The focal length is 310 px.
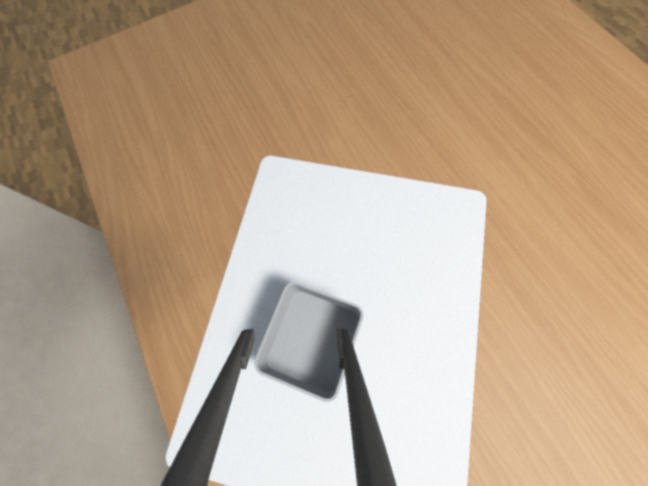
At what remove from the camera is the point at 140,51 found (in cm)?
56.6

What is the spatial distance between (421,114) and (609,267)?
338 mm

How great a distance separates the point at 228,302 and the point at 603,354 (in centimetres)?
47.7

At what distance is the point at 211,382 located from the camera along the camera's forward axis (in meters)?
0.383

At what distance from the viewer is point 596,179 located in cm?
44.7

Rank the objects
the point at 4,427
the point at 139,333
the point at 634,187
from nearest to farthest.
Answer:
the point at 139,333 → the point at 634,187 → the point at 4,427

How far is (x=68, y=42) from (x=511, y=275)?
2.710m

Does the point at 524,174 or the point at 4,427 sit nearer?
the point at 524,174

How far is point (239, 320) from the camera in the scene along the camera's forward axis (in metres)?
0.405

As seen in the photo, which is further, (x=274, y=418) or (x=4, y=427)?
(x=4, y=427)

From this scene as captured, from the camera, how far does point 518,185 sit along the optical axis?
44.9 centimetres

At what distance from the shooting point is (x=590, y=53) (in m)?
0.520

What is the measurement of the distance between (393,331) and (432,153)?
27.6cm

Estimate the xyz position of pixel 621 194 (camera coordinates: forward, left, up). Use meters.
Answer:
(0.438, -0.425, 0.069)

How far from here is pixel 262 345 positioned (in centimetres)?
34.3

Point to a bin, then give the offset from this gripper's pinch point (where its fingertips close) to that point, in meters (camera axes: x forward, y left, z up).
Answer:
[307, 341], offset (0.242, 0.008, -0.082)

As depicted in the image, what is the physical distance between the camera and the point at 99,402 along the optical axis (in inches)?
27.22

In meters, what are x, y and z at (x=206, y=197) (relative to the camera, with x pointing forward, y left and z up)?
(0.465, 0.179, 0.069)
